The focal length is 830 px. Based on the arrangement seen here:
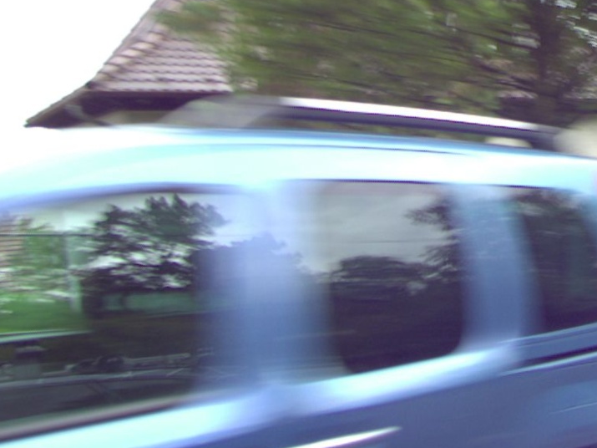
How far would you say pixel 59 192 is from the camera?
2141 mm

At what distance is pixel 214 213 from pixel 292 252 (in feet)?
0.76

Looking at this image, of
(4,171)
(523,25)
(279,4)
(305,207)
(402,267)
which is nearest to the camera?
(4,171)

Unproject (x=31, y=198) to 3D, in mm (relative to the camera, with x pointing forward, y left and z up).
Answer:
(2098, 609, 59)

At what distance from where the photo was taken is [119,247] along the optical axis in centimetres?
220

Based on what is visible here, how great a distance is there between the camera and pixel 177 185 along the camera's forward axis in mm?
2258

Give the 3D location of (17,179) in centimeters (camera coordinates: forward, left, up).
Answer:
(208, 63, 10)

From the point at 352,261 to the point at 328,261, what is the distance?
89mm

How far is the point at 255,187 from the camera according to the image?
93.3 inches

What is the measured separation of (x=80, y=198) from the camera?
216cm

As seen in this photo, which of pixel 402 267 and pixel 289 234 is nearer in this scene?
pixel 289 234

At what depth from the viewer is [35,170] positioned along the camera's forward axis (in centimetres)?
211

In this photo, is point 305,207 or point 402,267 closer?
point 305,207

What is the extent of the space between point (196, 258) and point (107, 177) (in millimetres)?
291

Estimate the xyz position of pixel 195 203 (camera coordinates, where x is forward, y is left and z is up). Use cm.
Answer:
(231, 26, 5)

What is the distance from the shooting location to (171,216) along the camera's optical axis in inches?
85.7

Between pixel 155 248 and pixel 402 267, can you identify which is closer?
pixel 155 248

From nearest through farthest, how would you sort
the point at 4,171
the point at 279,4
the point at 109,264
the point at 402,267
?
the point at 4,171 < the point at 109,264 < the point at 402,267 < the point at 279,4

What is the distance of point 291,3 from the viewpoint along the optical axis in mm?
5405

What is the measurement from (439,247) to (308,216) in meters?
0.41

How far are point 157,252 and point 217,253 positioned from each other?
0.15 m

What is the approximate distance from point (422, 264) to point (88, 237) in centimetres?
103

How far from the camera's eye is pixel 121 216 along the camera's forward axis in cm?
223
